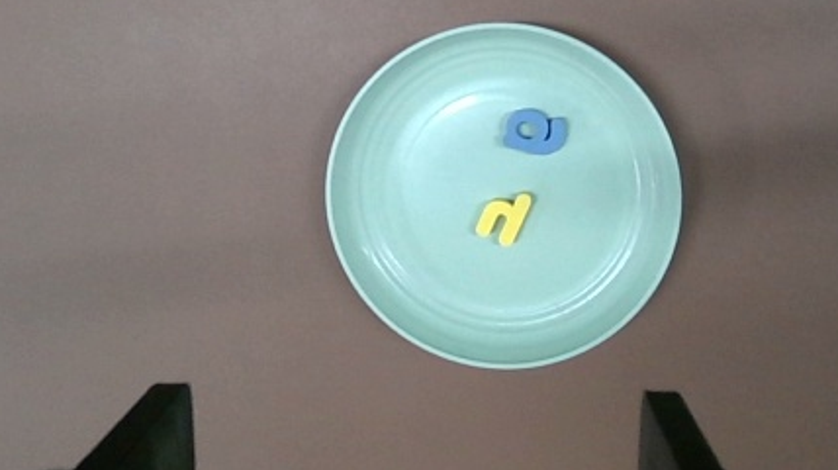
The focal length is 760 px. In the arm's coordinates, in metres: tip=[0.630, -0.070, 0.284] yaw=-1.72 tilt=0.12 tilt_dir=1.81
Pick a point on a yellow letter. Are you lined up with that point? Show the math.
Yellow letter: at (496, 210)
Where the gripper would land: (503, 182)
Gap right in the image ≈ -0.005 m
Gap up in the image ≈ -0.016 m
Image right, in the arm's axes = (cos(yaw), sin(yaw)) = (cos(-1.72), sin(-1.72)) = (-0.149, -0.989)
Image up, in the arm's axes = (-sin(yaw), cos(yaw)) = (0.989, -0.149)
Move = gap right × image right + gap up × image up = -0.005 × (-0.149, -0.989) + (-0.016) × (0.989, -0.149) = (-0.015, 0.007) m
New position = tip + move = (0.630, -0.070) + (-0.015, 0.007) = (0.615, -0.063) m
Distance to move = √((-0.015)² + 0.007²) = 0.017 m
Lined up (within 0.02 m)? 0.017 < 0.02, so yes
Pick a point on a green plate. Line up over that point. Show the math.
Green plate: at (423, 161)
Where the gripper would land: (503, 182)
Gap right in the image ≈ -0.047 m
Gap up in the image ≈ 0.012 m
Image right, in the arm's axes = (cos(yaw), sin(yaw)) = (cos(-1.72), sin(-1.72)) = (-0.149, -0.989)
Image up, in the arm's axes = (-sin(yaw), cos(yaw)) = (0.989, -0.149)
Move = gap right × image right + gap up × image up = -0.047 × (-0.149, -0.989) + 0.012 × (0.989, -0.149) = (0.019, 0.045) m
New position = tip + move = (0.630, -0.070) + (0.019, 0.045) = (0.649, -0.025) m
Distance to move = √(0.019² + 0.045²) = 0.049 m
Already lined up (within 0.02 m)? 0.049 ≥ 0.02, so no
